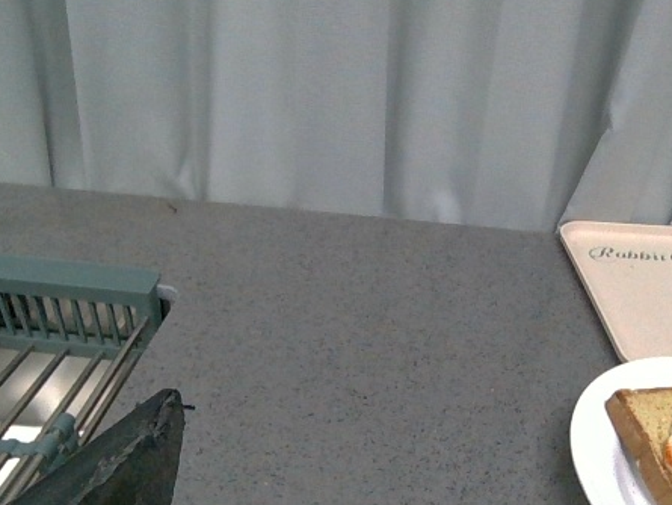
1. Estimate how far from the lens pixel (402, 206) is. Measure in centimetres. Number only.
70.2
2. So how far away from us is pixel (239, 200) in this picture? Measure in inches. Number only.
28.5
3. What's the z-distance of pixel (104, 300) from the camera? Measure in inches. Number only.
22.6
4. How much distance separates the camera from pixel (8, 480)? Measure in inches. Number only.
17.0
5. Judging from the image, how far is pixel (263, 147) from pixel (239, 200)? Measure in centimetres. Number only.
7.6
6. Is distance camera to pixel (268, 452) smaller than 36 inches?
Yes.
